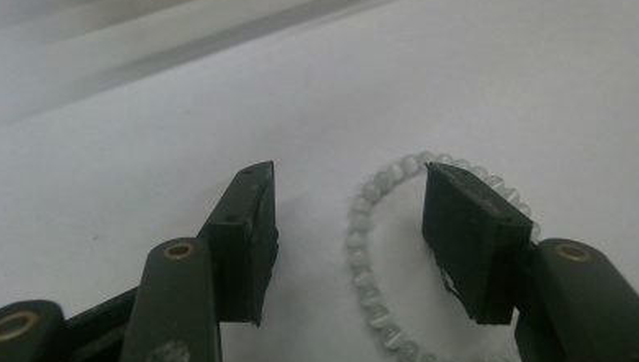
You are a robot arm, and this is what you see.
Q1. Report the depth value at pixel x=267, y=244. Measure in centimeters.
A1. around 8.3 centimeters

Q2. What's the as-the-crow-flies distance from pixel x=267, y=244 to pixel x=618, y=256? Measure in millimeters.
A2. around 104 millimeters

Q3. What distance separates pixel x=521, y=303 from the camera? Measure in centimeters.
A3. around 6.7 centimeters

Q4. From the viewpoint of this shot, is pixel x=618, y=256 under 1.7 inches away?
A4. no

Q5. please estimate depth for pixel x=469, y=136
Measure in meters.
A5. around 0.127 meters

